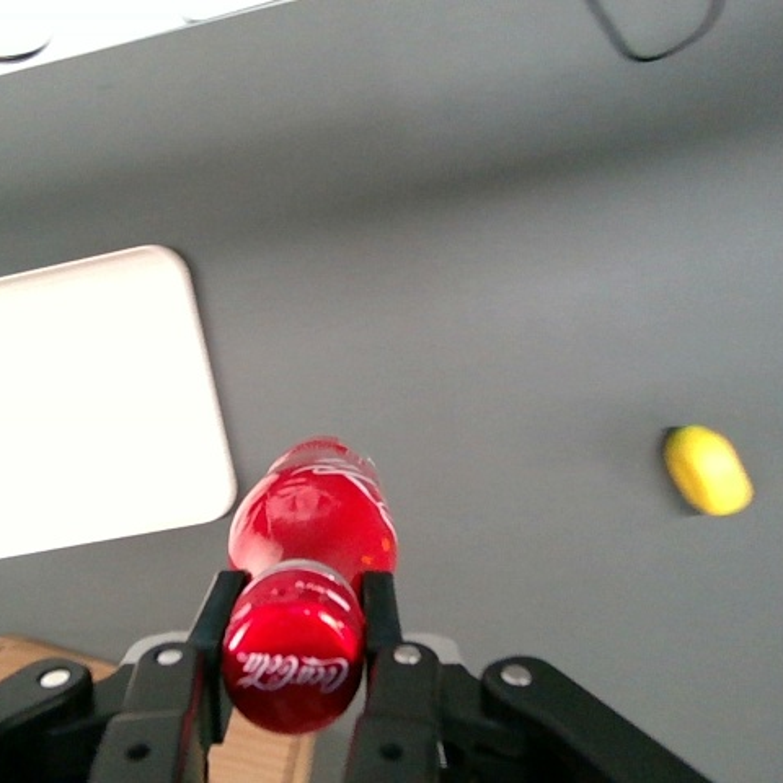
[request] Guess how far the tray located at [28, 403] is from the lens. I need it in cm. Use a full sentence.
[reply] The camera is separated from the tray located at [28, 403] by 59.5 centimetres.
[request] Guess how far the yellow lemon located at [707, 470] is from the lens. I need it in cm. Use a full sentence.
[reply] The camera is separated from the yellow lemon located at [707, 470] by 53.5 centimetres.
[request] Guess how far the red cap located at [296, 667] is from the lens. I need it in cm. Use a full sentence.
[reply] The camera is separated from the red cap located at [296, 667] by 11.1 centimetres.
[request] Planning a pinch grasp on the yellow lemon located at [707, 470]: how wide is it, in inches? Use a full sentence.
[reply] The estimated width of the yellow lemon located at [707, 470] is 2.4 inches.
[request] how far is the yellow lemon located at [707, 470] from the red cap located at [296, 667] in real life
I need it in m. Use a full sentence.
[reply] distance from the red cap located at [296, 667] to the yellow lemon located at [707, 470] is roughly 0.535 metres
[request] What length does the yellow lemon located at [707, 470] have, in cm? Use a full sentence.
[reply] Physically, the yellow lemon located at [707, 470] is about 8.5 centimetres in length.
